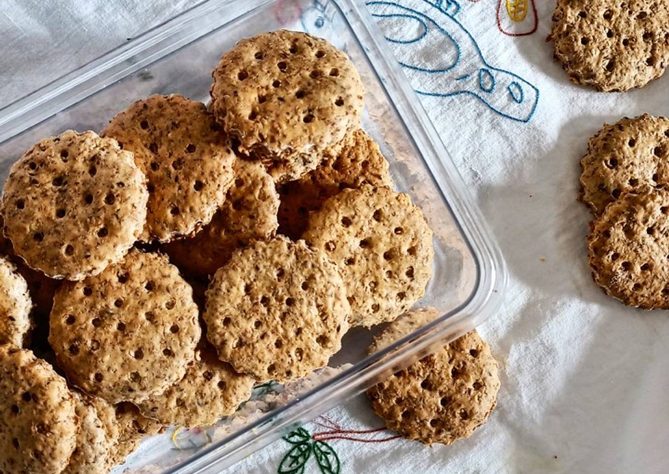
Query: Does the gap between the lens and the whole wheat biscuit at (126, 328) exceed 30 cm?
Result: Yes.
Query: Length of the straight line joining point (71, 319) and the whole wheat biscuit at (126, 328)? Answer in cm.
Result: 2.2 cm.
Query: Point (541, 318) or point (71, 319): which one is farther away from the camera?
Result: Point (541, 318).
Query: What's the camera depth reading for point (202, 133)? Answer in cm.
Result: 47.6 cm.
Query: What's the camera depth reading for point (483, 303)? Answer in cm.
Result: 51.4 cm.
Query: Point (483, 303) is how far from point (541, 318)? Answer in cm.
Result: 4.9 cm.
